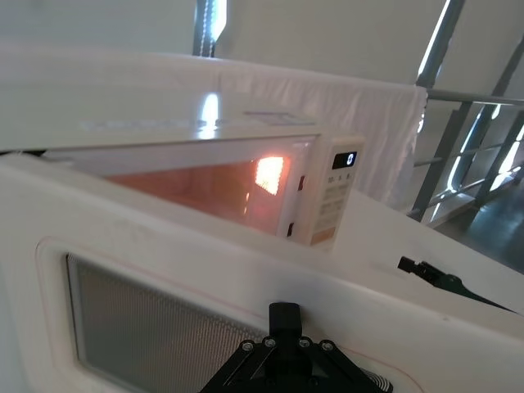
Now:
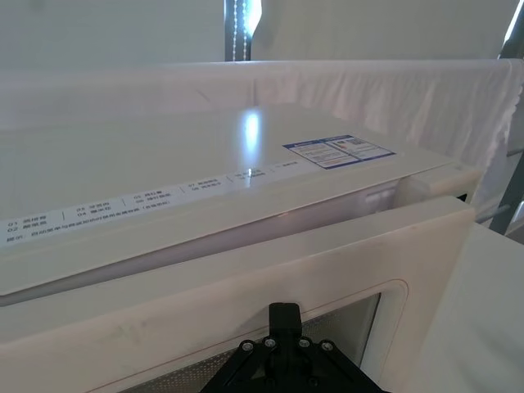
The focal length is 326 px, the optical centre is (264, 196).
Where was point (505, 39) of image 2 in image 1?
[419, 72]
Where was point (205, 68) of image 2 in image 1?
[182, 58]
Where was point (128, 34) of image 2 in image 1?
[113, 24]
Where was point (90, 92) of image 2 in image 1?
[93, 64]
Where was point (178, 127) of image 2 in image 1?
[165, 95]
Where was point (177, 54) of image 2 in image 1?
[152, 46]
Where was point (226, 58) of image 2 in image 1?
[193, 55]
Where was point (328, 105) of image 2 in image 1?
[275, 101]
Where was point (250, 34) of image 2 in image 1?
[215, 39]
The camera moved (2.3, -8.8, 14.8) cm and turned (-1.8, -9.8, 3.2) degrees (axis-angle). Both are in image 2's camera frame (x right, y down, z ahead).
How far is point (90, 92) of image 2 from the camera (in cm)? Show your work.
Same point in image 1: (93, 64)
Lens distortion: small
With the camera's turn undone = (93, 64) rotated by (1.8, 9.8, -3.2) degrees = (150, 70)
Disparity in x = 150 - 90 = 60 px
Pixels from centre = 150 - 264 = -114 px
Depth = (focal length * move right - pixels from centre * move ahead) / disparity = (326 * 2.3 - (-114) * 14.8) / 60 = (749.8 - (-1687.2)) / 60 = 2437 / 60 = 40.6 cm
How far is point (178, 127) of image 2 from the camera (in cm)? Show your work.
Same point in image 1: (165, 95)
Lens distortion: small
With the camera's turn undone = (165, 95) rotated by (1.8, 9.8, -3.2) degrees = (217, 92)
Disparity in x = 217 - 178 = 39 px
Pixels from centre = 217 - 264 = -47 px
Depth = (focal length * move right - pixels from centre * move ahead) / disparity = (326 * 2.3 - (-47) * 14.8) / 39 = (749.8 - (-695.6)) / 39 = 1445.4 / 39 = 37.1 cm
